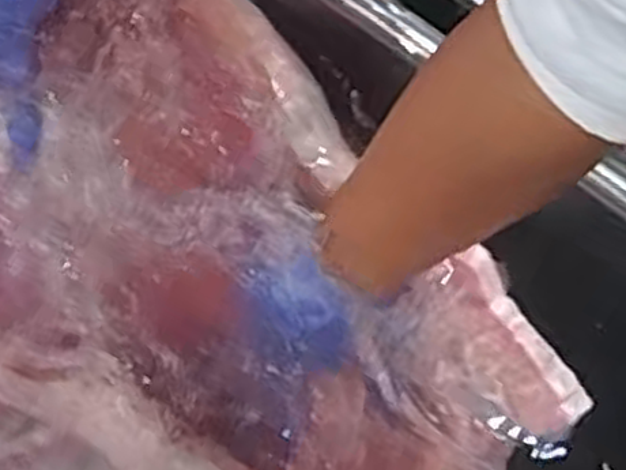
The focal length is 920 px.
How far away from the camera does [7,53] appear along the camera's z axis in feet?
1.787

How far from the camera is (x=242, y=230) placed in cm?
51.6

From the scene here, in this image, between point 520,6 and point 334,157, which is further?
point 334,157

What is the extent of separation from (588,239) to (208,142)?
0.987 ft

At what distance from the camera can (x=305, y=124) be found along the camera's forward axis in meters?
0.558

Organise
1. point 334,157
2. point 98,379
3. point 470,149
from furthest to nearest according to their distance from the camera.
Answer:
point 334,157 > point 98,379 > point 470,149

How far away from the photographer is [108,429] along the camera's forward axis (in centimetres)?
51.1

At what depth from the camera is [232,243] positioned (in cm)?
51.6

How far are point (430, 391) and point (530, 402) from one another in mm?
55

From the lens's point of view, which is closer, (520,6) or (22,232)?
(520,6)

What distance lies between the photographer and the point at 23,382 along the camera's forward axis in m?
0.538

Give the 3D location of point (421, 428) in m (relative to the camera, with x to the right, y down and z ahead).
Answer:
(0.059, 0.110, 0.552)

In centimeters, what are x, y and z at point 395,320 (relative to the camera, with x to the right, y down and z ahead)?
(4.3, 4.6, 52.1)

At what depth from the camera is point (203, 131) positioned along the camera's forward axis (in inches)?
20.88

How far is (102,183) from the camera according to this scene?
0.511 metres

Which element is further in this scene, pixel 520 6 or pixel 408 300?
pixel 408 300

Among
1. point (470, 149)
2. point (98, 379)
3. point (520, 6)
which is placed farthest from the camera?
point (98, 379)

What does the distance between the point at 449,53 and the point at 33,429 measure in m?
0.363

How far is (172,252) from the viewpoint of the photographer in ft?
1.689

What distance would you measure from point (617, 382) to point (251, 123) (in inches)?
11.40

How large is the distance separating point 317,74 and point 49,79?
0.168m

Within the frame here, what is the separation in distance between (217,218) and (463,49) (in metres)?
0.170

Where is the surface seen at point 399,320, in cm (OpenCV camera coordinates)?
(4.5, 4.7, 52.3)
